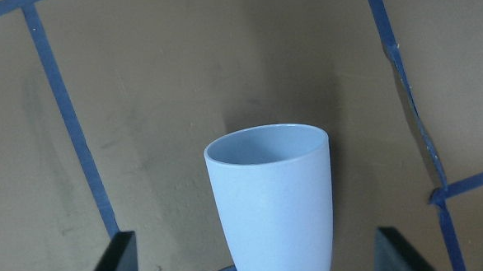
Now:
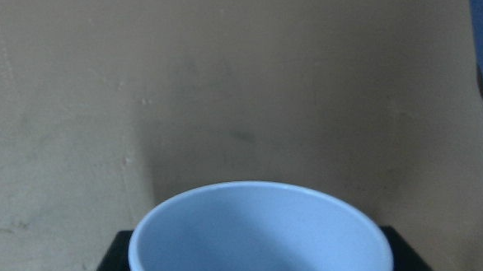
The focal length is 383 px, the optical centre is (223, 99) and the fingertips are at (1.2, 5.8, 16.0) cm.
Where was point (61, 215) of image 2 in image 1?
[159, 159]
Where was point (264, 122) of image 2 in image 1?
[264, 92]
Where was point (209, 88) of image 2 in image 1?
[230, 77]
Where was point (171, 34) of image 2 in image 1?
[204, 51]
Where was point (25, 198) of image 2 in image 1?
[139, 153]
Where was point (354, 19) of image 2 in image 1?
[304, 25]
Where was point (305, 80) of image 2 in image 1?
[283, 64]
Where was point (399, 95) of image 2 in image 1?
[337, 64]
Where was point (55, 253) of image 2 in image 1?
[159, 181]
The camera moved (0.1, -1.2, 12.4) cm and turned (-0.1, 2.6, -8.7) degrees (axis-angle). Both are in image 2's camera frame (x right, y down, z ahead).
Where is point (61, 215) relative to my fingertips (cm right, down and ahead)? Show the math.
Same point in image 1: (159, 159)
Lens distortion: small
With the camera's turn undone = (159, 159) rotated by (0.1, -2.6, 8.7) degrees = (133, 147)
Shift in x = 133 − 61 = 72 px
Pixels from centre = 133 − 223 = -90 px
Depth = (focal length × move right − pixels from centre × move ahead) ÷ shift = (383 × 0.1 − (-90) × 12.4) ÷ 72 = (38.3 − (-1116)) ÷ 72 = 1154.3 ÷ 72 = 16.0 cm
Right of the camera = (x − centre x) × depth ÷ focal length = (61 − 223) × 16.0 ÷ 383 = -6.8 cm
Down from the camera = (y − centre y) × depth ÷ focal length = (215 − 99) × 16.0 ÷ 383 = 4.8 cm
Offset = (right, down, depth) − fingertips = (-6.8, 4.8, 16.0) − (1.2, 5.8, 16.0) = (-8.0, -1.0, 0.0) cm
Between the fingers? no
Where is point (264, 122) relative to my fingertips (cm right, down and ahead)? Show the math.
Same point in image 1: (264, 92)
Lens distortion: small
With the camera's turn undone = (264, 92) rotated by (0.1, -2.6, 8.7) degrees = (247, 96)
Shift in y = 96 − 122 = -26 px
Pixels from centre = 96 − 99 = -3 px
Depth = (focal length × move down − pixels from centre × move ahead) ÷ shift = (383 × (-1.2) − (-3) × 12.4) ÷ (-26) = (-459.6 − (-37.2)) ÷ (-26) = -422.4 ÷ (-26) = 16.2 cm
Right of the camera = (x − centre x) × depth ÷ focal length = (264 − 223) × 16.2 ÷ 383 = 1.7 cm
Down from the camera = (y − centre y) × depth ÷ focal length = (122 − 99) × 16.2 ÷ 383 = 1.0 cm
Offset = (right, down, depth) − fingertips = (1.7, 1.0, 16.2) − (1.2, 5.8, 16.0) = (0.5, -4.8, 0.2) cm
Between the fingers? no
